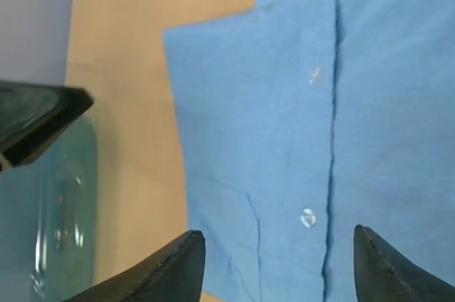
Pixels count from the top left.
From fingertips to the light blue thin cloth shirt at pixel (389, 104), what's the distance (cm)? Number only.
11.4

